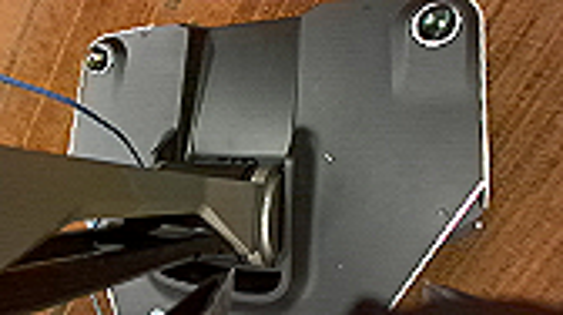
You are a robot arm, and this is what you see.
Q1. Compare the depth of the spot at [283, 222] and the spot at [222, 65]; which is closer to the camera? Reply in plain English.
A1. Of the spot at [283, 222] and the spot at [222, 65], the camera is closer to the spot at [283, 222].

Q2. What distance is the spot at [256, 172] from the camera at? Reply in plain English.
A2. The camera depth at the spot at [256, 172] is 35.4 centimetres.

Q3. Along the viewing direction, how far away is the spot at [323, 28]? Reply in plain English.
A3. In this image, the depth of the spot at [323, 28] is roughly 41.8 centimetres.

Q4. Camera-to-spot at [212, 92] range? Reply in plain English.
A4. The distance from the camera to the spot at [212, 92] comes out to 50.4 centimetres.

